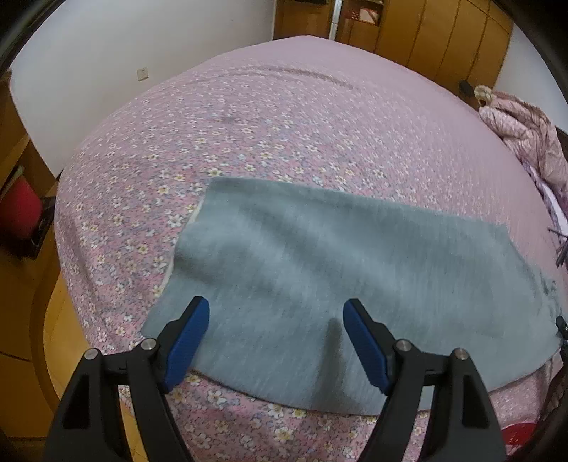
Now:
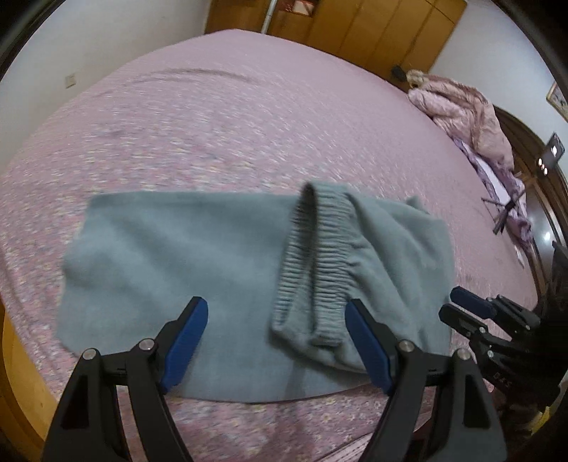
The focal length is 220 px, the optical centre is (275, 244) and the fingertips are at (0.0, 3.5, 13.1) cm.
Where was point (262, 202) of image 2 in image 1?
[403, 213]
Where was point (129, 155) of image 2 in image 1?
[250, 141]
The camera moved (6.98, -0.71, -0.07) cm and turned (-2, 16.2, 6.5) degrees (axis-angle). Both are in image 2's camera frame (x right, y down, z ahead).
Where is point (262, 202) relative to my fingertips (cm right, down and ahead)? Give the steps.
Same point in image 1: (403, 213)
Lens distortion: too large to triangulate
Depth by eye ≈ 20.0 cm
Right of the camera = (x - centre x) × depth / focal length = (262 - 275) × 20.0 / 220 = -1.2 cm
Down from the camera = (y - centre y) × depth / focal length = (202 - 244) × 20.0 / 220 = -3.8 cm
From the fingertips = (right, down, depth) - fingertips = (-1.2, -3.8, 20.0) - (0.0, 3.5, 13.1) = (-1.2, -7.3, 6.9) cm
Would the fingertips close on that exact spot? no
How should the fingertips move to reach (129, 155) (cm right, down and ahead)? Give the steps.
Same point in image 1: (250, 141)
Lens distortion: too large to triangulate
Depth by eye ≈ 19.1 cm
Right of the camera ≈ -16.3 cm
Down from the camera ≈ -10.0 cm
From the fingertips = (right, down, depth) - fingertips = (-16.3, -10.0, 19.1) - (0.0, 3.5, 13.1) = (-16.3, -13.5, 6.0) cm
Would the fingertips close on that exact spot? no
